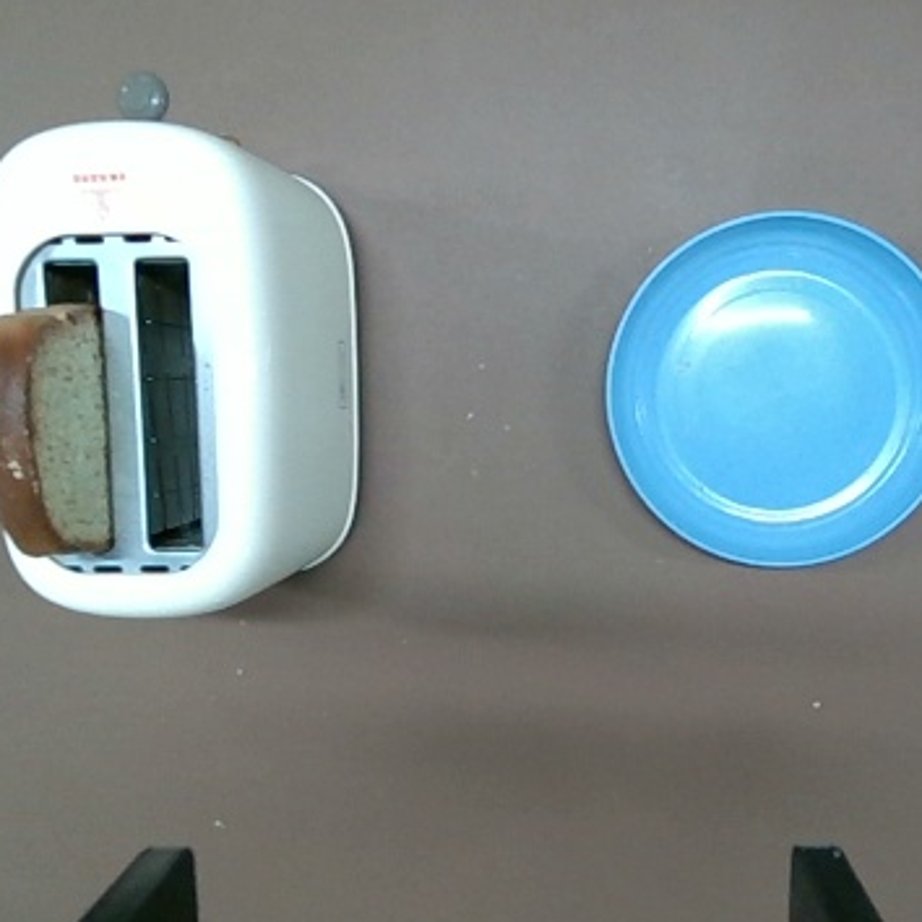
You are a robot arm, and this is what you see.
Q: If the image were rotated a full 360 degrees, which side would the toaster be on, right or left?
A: left
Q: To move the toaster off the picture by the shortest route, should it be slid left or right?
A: left
